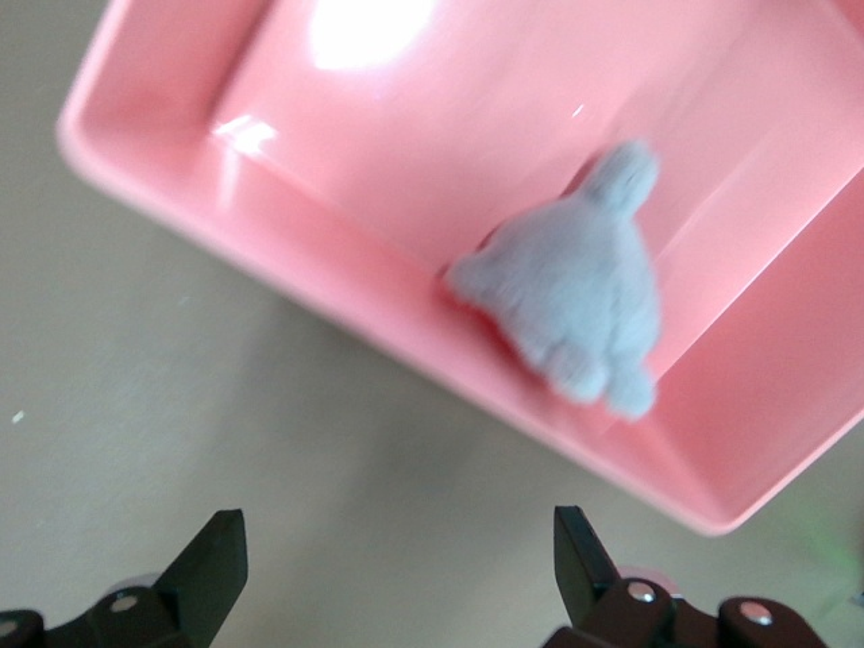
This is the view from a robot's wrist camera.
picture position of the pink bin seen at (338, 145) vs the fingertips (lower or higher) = higher
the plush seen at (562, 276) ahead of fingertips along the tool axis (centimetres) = 7.7
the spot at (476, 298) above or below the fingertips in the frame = above
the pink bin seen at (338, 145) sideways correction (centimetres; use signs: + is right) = -3.6
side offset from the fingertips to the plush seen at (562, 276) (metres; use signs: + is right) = +0.068
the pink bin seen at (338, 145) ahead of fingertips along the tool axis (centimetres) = 11.1
